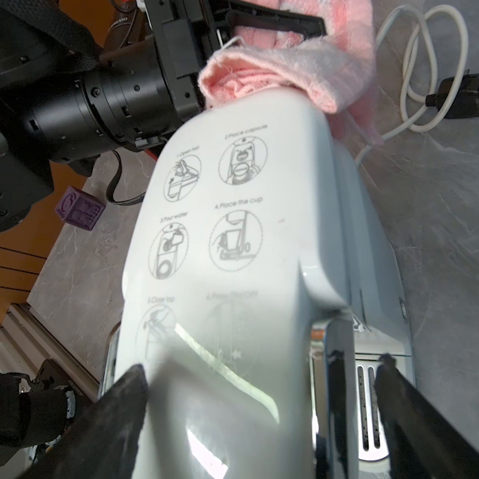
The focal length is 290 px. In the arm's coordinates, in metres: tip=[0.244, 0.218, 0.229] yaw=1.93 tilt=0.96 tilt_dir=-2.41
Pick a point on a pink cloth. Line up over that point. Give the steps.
Pink cloth: pixel (290, 61)
Going straight down, the gripper lands at: (264, 380)
Offset right in the image ≈ 0.014 m
Offset up in the image ≈ 0.125 m
Image right, in the arm's axes = (cos(yaw), sin(yaw)) = (cos(1.93), sin(1.93)) = (-0.352, 0.936)
Image up, in the arm's axes = (-sin(yaw), cos(yaw)) = (-0.936, -0.352)
Move = offset right × image right + offset up × image up = 0.014 × (-0.352, 0.936) + 0.125 × (-0.936, -0.352) = (-0.122, -0.031) m
Goal = tip + move = (0.244, 0.218) + (-0.122, -0.031) = (0.122, 0.187) m
Distance to move = √((-0.122)² + (-0.031)²) = 0.126 m
Lined up before the move (within 0.02 m)? 0.126 ≥ 0.02, so no
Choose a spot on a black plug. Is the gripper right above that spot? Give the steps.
Black plug: pixel (469, 106)
Going straight down, the gripper lands at: (264, 380)
Offset right in the image ≈ 0.133 m
Offset up in the image ≈ 0.230 m
Image right, in the arm's axes = (cos(yaw), sin(yaw)) = (cos(1.93), sin(1.93)) = (-0.352, 0.936)
Image up, in the arm's axes = (-sin(yaw), cos(yaw)) = (-0.936, -0.352)
Move = offset right × image right + offset up × image up = 0.133 × (-0.352, 0.936) + 0.230 × (-0.936, -0.352) = (-0.262, 0.044) m
Goal = tip + move = (0.244, 0.218) + (-0.262, 0.044) = (-0.018, 0.262) m
Distance to move = √((-0.262)² + 0.044²) = 0.266 m
Lined up (within 0.02 m)? 0.266 ≥ 0.02, so no
